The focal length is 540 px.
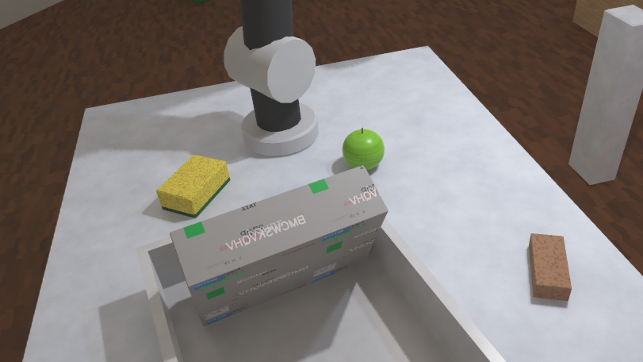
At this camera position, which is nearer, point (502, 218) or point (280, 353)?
point (280, 353)

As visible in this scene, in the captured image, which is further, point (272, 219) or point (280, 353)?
point (280, 353)

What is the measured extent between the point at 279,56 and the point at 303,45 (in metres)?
0.05

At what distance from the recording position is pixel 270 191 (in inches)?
34.50

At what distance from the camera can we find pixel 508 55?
247.0 centimetres

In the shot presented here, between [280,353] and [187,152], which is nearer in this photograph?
[280,353]

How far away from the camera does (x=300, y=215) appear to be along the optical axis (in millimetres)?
582

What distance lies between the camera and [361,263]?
2.403 ft

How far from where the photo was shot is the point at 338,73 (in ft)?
3.86

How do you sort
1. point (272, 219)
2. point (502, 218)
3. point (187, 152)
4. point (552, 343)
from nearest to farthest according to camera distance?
point (272, 219) → point (552, 343) → point (502, 218) → point (187, 152)

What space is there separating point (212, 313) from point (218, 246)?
127mm

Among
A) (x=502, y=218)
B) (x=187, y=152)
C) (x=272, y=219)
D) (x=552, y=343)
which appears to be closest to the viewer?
(x=272, y=219)

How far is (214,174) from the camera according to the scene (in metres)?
0.86

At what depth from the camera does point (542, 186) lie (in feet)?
2.71

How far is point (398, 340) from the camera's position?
63.3 cm

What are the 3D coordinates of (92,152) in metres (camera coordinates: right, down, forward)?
(-0.426, -0.052, 1.016)

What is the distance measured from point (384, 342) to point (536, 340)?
172 millimetres

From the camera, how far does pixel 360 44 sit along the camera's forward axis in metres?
2.71

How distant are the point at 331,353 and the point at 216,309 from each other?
0.471 ft

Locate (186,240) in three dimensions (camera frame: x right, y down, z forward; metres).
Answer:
(-0.138, 0.060, 0.557)

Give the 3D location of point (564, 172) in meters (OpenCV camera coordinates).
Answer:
(0.799, -0.027, 1.791)

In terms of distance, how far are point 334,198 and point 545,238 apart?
0.30m

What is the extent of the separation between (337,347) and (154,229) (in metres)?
0.36
